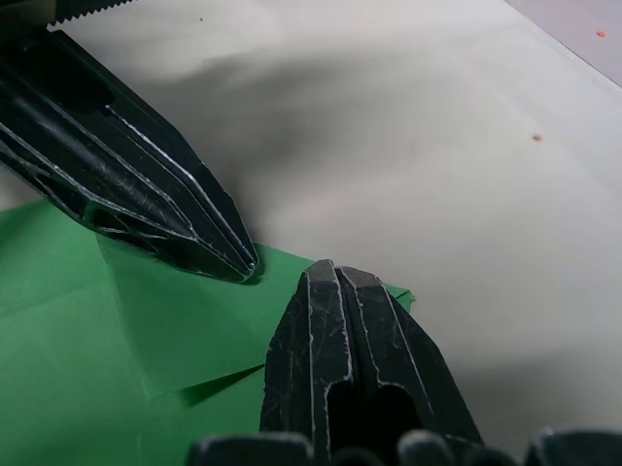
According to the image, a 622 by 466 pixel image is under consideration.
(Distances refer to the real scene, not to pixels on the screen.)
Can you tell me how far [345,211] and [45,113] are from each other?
0.259 feet

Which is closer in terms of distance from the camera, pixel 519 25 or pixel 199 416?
pixel 199 416

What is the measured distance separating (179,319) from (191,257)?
0.053 feet

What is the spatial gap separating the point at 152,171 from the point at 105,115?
0.017m

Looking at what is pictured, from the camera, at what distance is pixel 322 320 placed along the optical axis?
0.222 ft

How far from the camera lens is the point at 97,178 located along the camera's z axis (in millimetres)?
83

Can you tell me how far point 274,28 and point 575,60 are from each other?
0.466 ft

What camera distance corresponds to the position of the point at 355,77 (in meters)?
0.154

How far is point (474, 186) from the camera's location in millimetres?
127

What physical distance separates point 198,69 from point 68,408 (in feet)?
0.390

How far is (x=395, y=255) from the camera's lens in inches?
4.31

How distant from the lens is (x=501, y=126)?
5.72 inches

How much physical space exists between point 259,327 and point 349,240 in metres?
0.036

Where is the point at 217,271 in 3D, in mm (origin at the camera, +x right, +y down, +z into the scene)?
(-24, 10, 96)

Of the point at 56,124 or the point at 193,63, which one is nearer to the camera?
the point at 56,124

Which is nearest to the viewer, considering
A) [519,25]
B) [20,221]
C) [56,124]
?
[56,124]

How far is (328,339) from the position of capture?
0.064 meters

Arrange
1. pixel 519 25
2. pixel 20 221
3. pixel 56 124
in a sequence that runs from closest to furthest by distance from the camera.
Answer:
pixel 56 124
pixel 20 221
pixel 519 25

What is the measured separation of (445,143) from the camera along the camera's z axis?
0.450 ft

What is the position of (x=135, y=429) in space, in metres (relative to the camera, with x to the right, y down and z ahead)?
(-0.038, 0.043, 0.082)

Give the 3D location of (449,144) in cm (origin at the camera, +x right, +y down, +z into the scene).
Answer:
(5.0, -3.1, 13.7)

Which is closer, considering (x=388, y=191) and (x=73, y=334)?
(x=73, y=334)

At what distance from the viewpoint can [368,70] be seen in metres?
0.158
